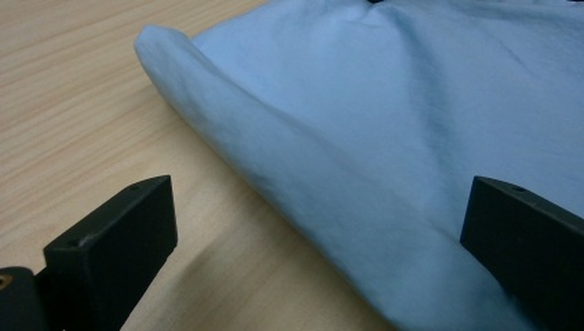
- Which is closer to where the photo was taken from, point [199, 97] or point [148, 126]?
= point [199, 97]
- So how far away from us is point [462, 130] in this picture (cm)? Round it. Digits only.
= 12
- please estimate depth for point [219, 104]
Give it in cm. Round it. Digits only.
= 9
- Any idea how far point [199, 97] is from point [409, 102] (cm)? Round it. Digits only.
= 10
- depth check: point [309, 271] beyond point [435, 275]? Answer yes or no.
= Yes.
